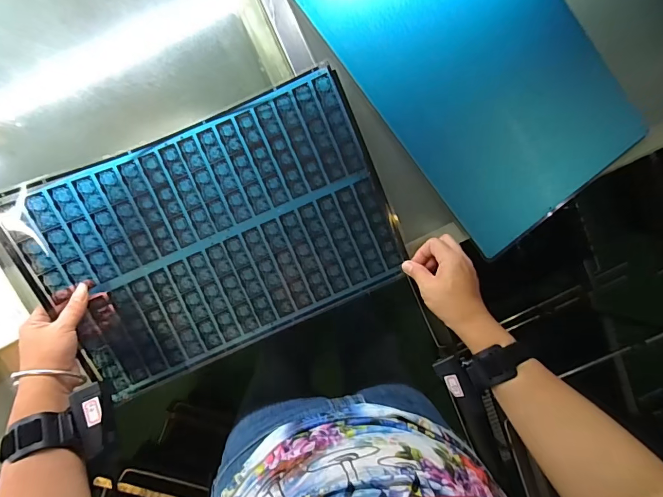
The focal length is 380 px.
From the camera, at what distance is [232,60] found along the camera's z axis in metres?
0.474

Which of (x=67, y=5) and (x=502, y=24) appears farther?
(x=502, y=24)

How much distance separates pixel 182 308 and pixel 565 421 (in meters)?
0.433

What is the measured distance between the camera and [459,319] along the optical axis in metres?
0.441

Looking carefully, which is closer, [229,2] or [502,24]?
[229,2]

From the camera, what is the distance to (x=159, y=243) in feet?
1.544

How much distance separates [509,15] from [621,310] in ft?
3.429

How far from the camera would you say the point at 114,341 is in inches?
18.19

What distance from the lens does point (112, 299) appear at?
1.501 ft

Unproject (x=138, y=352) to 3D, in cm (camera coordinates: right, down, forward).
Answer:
(-25.2, 13.6, 47.1)

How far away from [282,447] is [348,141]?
369 mm

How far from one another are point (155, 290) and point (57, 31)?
0.340 m

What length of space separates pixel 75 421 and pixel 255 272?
24.7 centimetres

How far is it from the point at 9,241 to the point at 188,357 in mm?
239

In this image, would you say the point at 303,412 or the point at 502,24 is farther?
the point at 502,24

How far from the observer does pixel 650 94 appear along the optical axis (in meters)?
0.559

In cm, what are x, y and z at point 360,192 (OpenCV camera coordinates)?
(3.6, -7.3, 50.3)

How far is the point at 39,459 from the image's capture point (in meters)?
0.322

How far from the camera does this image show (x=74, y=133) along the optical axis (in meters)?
0.453

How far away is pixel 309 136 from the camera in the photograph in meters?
0.486

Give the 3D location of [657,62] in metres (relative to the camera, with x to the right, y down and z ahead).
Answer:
(0.443, -0.254, 0.551)
